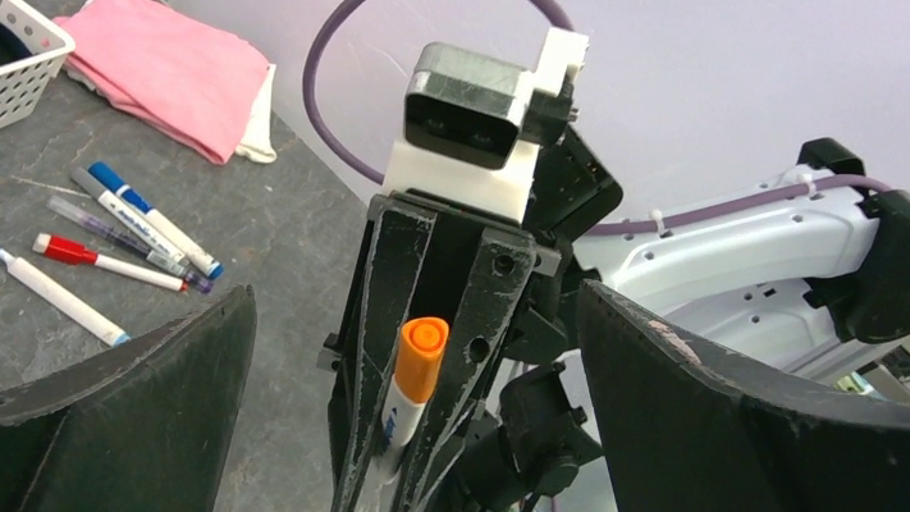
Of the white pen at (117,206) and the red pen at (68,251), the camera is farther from the white pen.
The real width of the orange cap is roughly 0.4 in.
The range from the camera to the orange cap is 5.6 in.
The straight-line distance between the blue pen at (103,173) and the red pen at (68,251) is 3.9 in.
